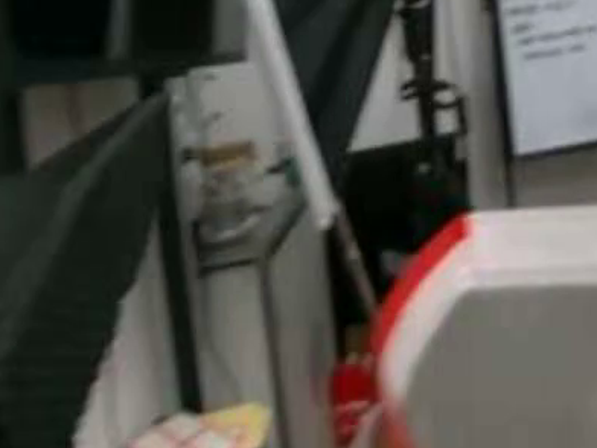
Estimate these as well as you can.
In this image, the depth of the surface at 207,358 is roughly 153.6 centimeters.
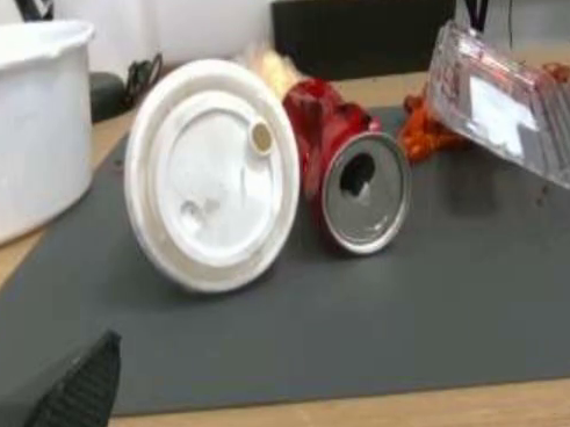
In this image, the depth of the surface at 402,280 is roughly 29.6 centimeters.
